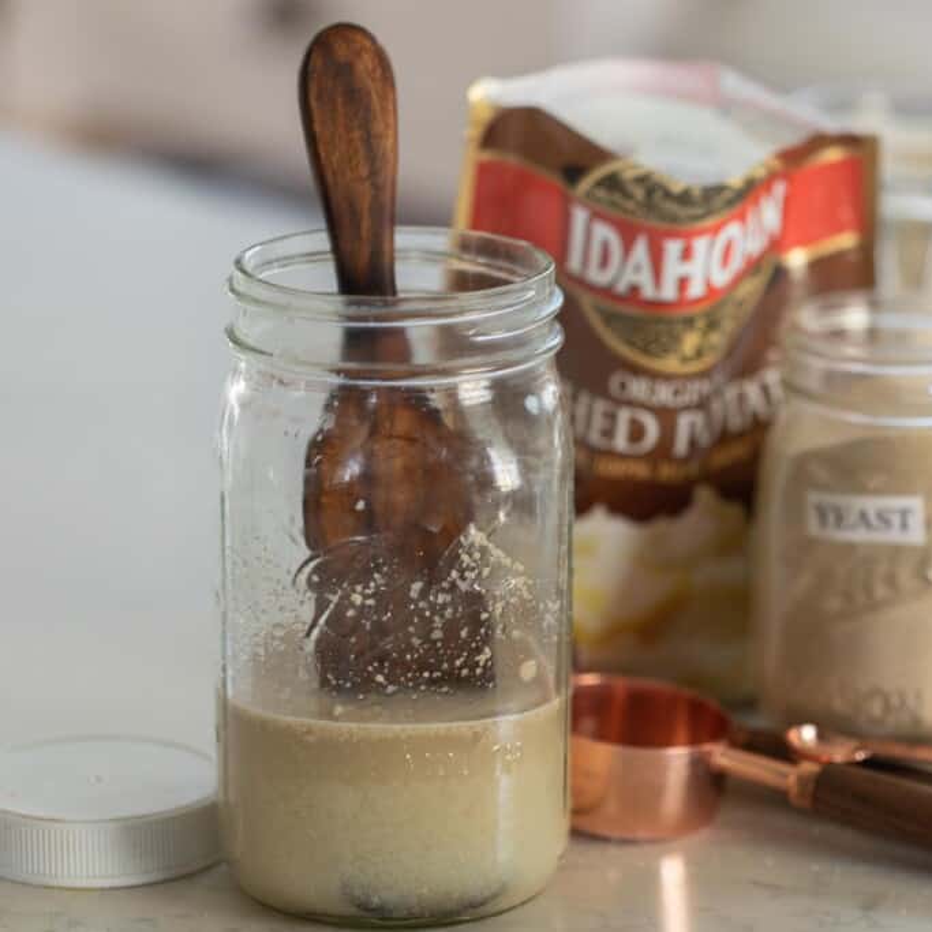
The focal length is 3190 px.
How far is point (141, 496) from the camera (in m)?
1.145
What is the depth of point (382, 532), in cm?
82.1
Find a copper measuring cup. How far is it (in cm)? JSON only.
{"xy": [692, 762], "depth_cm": 89.0}
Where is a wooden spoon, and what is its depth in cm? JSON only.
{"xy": [380, 426], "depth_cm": 82.1}
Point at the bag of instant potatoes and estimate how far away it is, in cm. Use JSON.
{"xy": [667, 324], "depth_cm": 95.4}
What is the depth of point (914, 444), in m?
0.931
